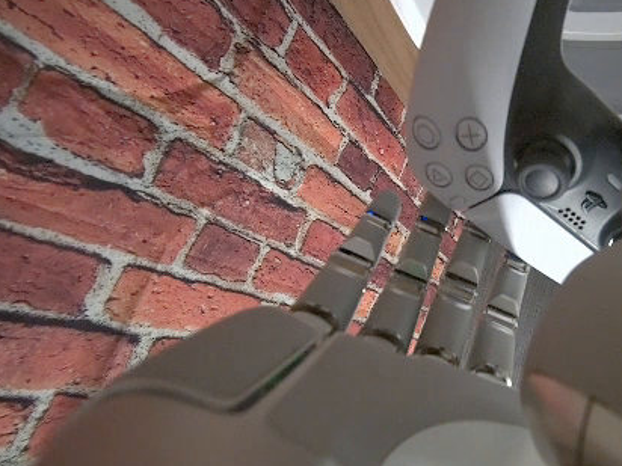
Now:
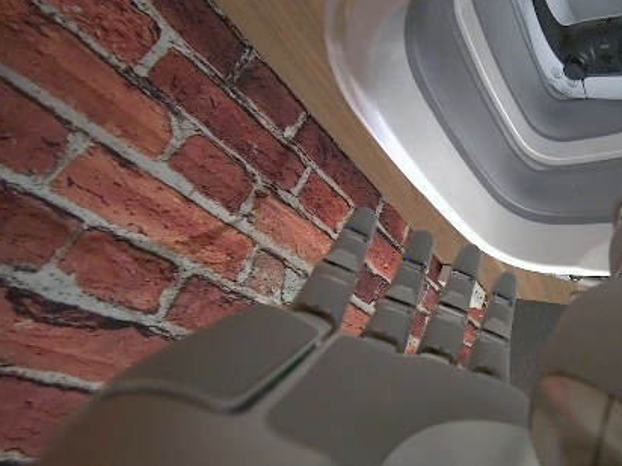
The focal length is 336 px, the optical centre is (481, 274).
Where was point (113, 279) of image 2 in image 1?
[87, 133]
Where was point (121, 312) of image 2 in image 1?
[103, 173]
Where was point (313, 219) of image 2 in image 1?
[302, 88]
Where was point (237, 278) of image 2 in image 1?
[225, 147]
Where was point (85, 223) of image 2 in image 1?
[39, 60]
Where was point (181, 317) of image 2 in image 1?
[170, 184]
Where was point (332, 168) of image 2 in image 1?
[322, 25]
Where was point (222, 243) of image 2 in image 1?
[204, 105]
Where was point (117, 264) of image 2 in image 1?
[87, 116]
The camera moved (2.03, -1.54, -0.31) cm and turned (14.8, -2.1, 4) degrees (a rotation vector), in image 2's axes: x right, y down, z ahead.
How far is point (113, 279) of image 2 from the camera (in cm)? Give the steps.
Same point in image 1: (87, 133)
Lens distortion: small, but non-square pixels can throw off triangulation
Depth ≈ 35.0 cm
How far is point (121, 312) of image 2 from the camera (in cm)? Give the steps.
Same point in image 1: (103, 173)
Lens distortion: small, but non-square pixels can throw off triangulation
Depth ≈ 35.6 cm
